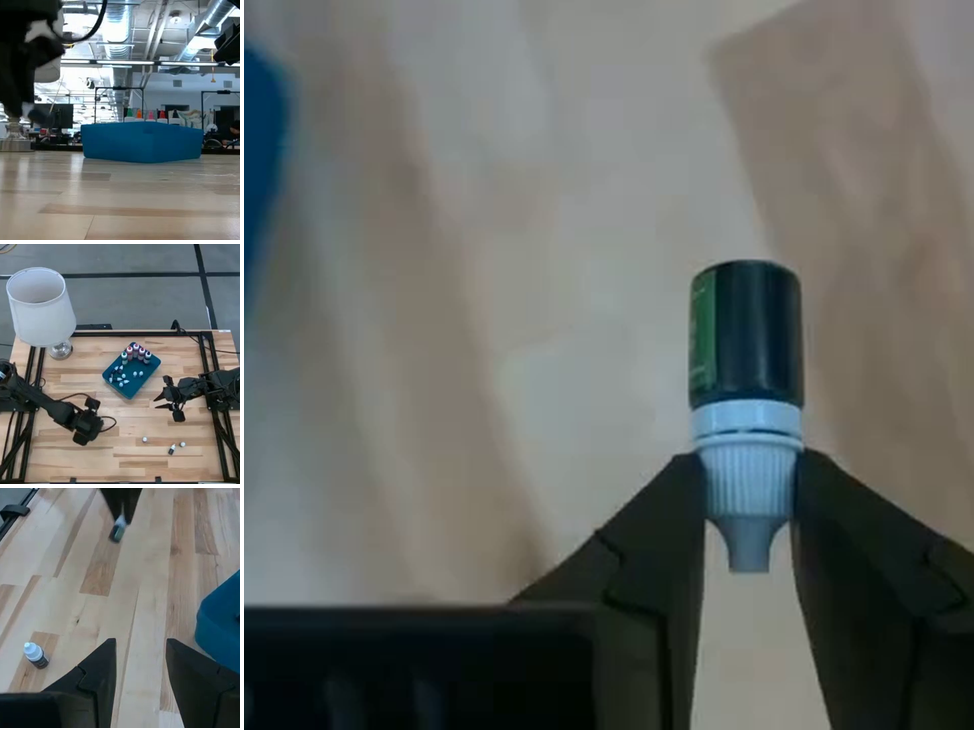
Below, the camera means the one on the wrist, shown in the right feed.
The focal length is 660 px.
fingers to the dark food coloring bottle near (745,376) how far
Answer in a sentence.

The straight-line distance between the gripper tips and the dark food coloring bottle near (745,376) is 0.020 m.

